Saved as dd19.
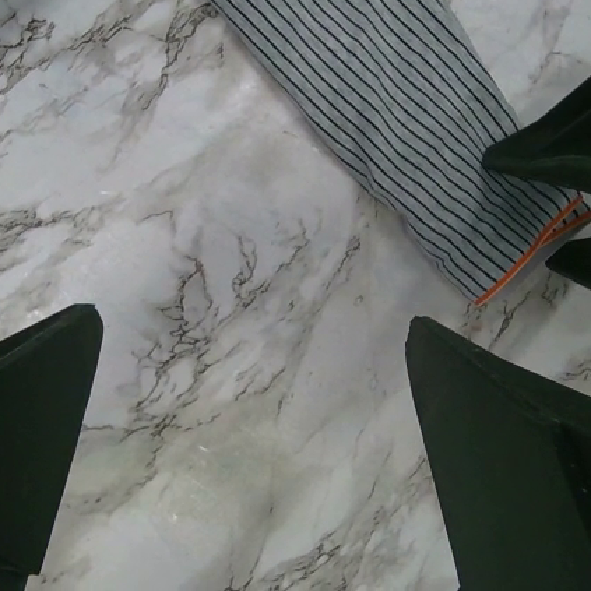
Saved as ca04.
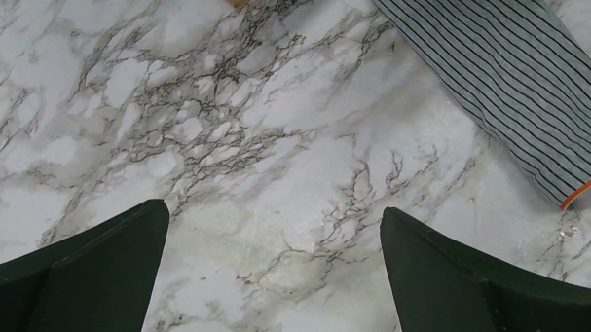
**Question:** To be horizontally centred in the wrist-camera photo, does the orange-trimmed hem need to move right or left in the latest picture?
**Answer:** left

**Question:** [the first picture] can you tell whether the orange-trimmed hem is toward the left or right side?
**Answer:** right

